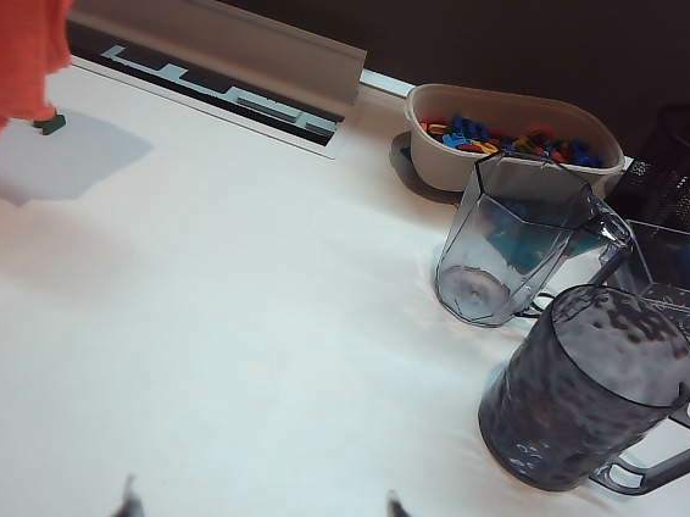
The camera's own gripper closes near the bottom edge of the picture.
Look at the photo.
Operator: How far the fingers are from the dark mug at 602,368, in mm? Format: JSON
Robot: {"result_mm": 292}
